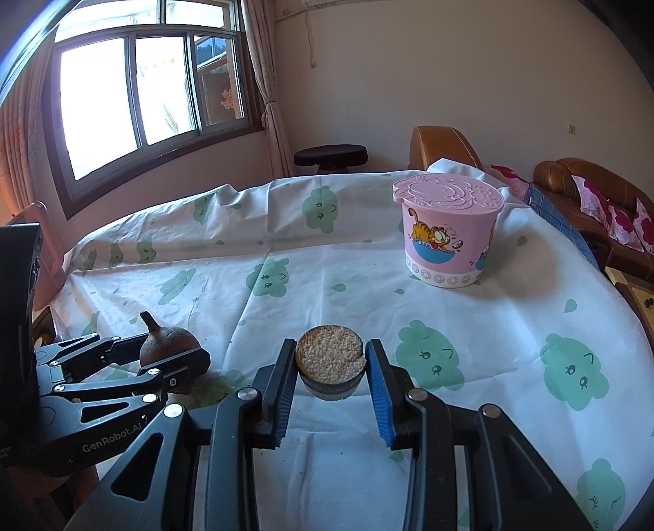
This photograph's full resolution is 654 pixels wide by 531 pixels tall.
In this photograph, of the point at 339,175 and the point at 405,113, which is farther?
the point at 405,113

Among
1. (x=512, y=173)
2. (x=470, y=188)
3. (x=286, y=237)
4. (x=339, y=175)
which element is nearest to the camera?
(x=470, y=188)

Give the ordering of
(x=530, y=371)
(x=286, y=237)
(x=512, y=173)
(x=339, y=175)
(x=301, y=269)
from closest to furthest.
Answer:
1. (x=530, y=371)
2. (x=301, y=269)
3. (x=286, y=237)
4. (x=339, y=175)
5. (x=512, y=173)

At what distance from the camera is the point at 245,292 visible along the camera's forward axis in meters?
0.237

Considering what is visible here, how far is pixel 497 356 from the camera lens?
0.149 meters

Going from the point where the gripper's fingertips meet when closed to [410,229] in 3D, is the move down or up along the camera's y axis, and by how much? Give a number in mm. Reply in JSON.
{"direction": "up", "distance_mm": 82}

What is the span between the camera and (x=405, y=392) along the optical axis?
0.250 ft

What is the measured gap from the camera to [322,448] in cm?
12.0

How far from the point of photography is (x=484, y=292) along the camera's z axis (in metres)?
0.203

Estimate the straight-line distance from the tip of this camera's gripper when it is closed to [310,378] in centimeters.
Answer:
2.9

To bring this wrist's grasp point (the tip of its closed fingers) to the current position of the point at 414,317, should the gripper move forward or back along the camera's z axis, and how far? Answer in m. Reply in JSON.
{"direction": "forward", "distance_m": 0.066}

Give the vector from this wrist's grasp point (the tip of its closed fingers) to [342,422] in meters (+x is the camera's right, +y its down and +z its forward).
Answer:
(0.006, 0.048, 0.004)

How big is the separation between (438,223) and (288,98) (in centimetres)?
252.4

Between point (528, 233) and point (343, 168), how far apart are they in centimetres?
186.6

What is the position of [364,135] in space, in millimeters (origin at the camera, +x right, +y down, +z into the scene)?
(316, -1333, 1998)

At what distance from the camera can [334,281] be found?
239mm

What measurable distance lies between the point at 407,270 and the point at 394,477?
19.0 cm

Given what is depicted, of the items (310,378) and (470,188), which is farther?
(470,188)

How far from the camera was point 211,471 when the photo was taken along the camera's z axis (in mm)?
41

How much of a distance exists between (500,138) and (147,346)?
2.524m

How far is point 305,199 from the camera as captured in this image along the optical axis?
0.303m

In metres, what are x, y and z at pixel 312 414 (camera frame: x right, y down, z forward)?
(-0.010, 0.082, 0.139)

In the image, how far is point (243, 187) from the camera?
1891 mm

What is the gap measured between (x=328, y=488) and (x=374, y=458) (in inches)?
1.20

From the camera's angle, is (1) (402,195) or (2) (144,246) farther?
(2) (144,246)

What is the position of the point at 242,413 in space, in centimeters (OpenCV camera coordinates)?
(-2.6, 4.0, 6.5)

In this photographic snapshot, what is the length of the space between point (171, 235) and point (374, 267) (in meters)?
0.293
